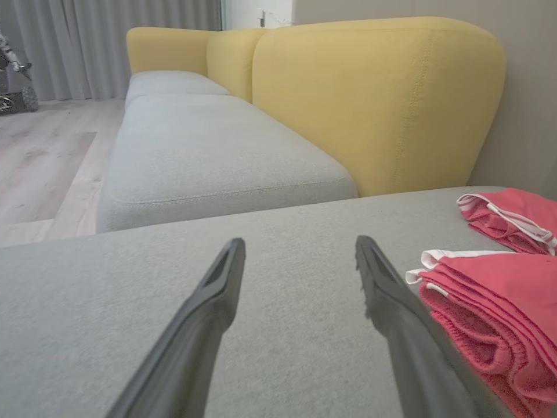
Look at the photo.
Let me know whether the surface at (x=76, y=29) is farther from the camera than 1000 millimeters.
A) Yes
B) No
A)

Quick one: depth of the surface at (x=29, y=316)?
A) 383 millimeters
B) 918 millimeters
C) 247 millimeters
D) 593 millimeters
C)

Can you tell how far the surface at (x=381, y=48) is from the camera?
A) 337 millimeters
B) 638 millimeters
B)

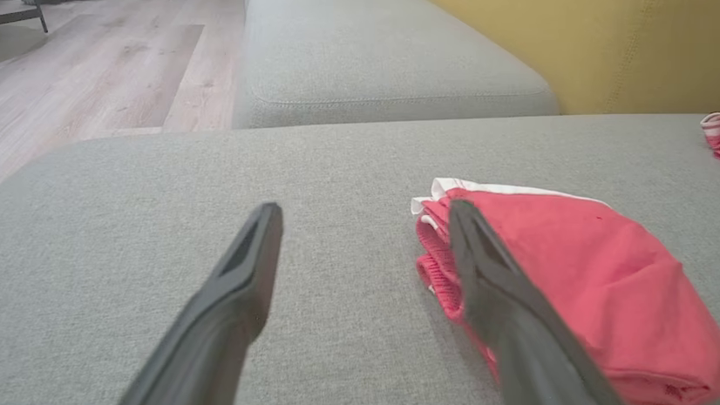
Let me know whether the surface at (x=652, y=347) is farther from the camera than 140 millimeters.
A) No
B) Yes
B)

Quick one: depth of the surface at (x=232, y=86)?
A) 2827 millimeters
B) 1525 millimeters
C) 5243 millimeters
B)

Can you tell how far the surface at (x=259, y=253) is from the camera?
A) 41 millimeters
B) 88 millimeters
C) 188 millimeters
B)

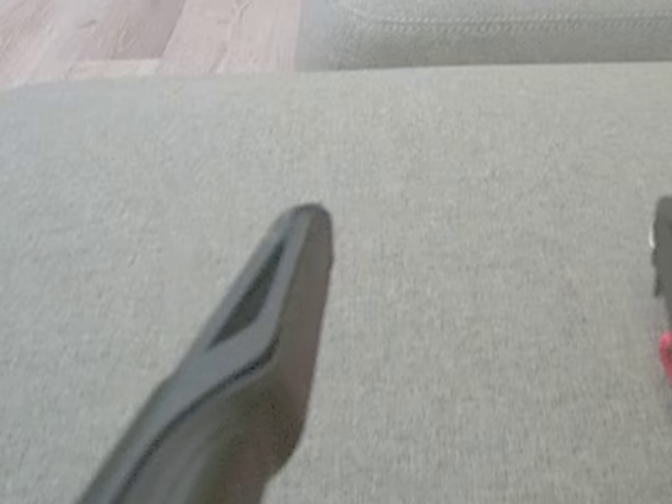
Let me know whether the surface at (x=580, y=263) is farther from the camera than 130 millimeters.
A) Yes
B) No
A)

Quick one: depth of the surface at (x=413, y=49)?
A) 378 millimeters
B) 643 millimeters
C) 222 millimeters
B)

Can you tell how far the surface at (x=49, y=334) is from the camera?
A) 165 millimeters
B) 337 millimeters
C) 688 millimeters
B)

